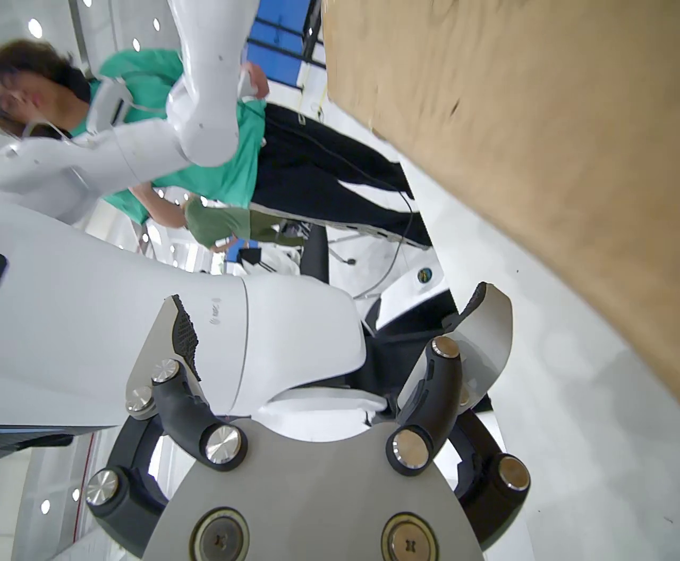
Operator: depth from camera for the surface at x=575, y=431
Report lengths in centimeters.
Robot: Around 14.6 centimetres
Operator: More than 2.6 centimetres between the camera and the surface at x=458, y=536? (yes/no)
Robot: Yes
Operator: Which one is closer to the lens, the surface at x=546, y=273 or the surface at x=201, y=319, in this image?
Robot: The surface at x=546, y=273
